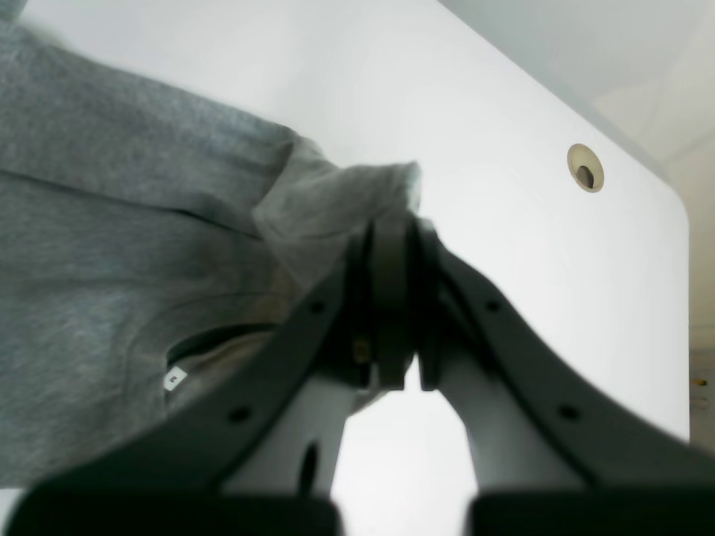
Q1. How far is the small white label at x=172, y=379 away from pixel x=176, y=225 (centimeters)? No need to be exact. Spell it out.
A1. ten centimetres

Q2. How far is pixel x=53, y=130 away from pixel x=702, y=44 (centimeters)? No need to be exact. Spell it out.
A2. sixty-one centimetres

Q3. How far is pixel x=684, y=169 away from pixel x=411, y=499 (centimeters)? No need to be exact. Spell it out.
A3. fifty-nine centimetres

Q4. How far is pixel x=40, y=334 away from pixel x=135, y=320 (centimeters)? No need to be exact. Spell it out.
A4. four centimetres

Q5. How far away from the viewer does the small white label at x=172, y=379 sit (centimeters)? No need to be exact. Spell it out.
A5. twenty-seven centimetres

Q6. What's the camera's distance to pixel x=40, y=334 (centimeters)? No need to be exact. Spell it out.
A6. twenty-four centimetres

Q7. Determine whether pixel x=53, y=130 or pixel x=411, y=499 is closer to the camera.
A7. pixel x=53, y=130

